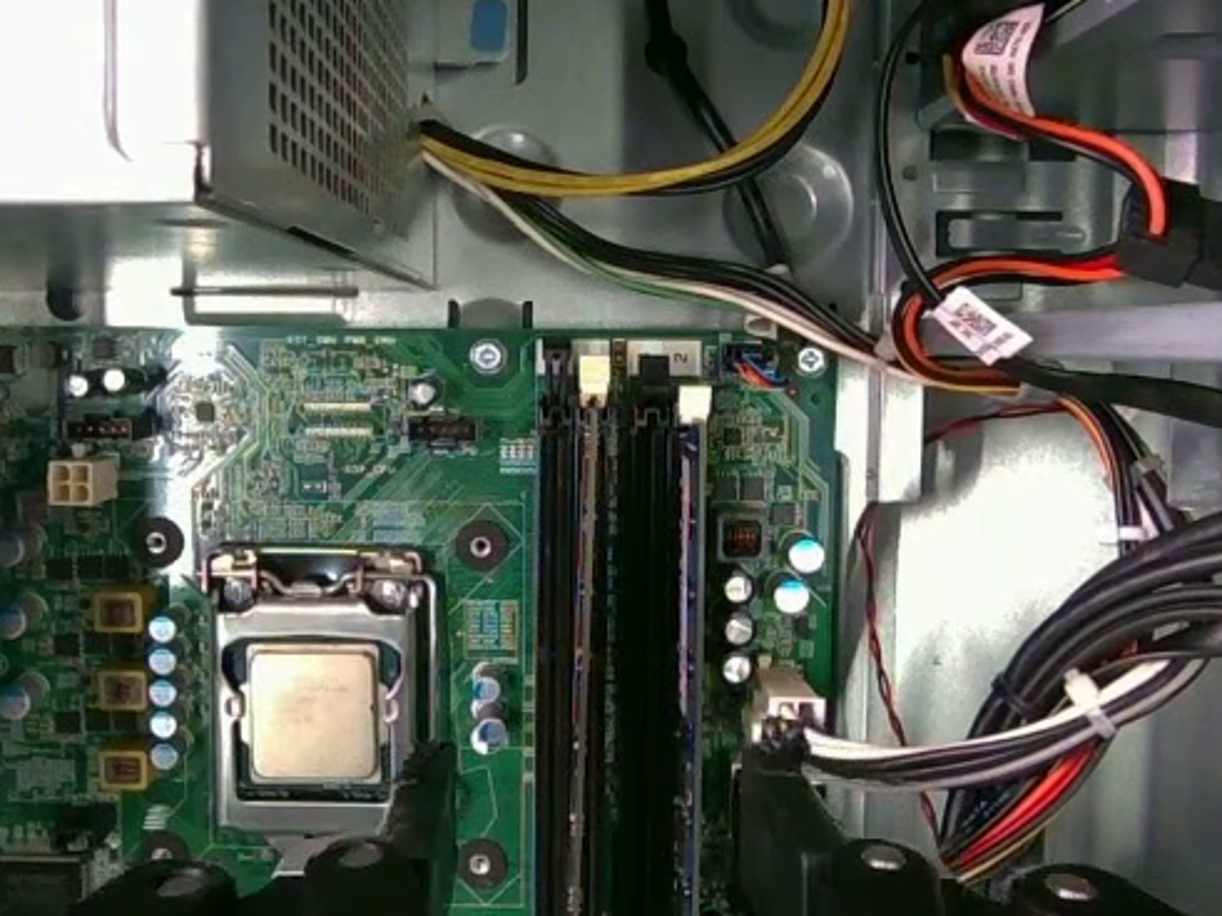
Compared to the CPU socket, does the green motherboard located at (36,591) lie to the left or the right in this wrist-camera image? left
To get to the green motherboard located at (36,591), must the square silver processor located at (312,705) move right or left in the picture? left
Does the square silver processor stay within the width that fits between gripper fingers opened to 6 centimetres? Yes
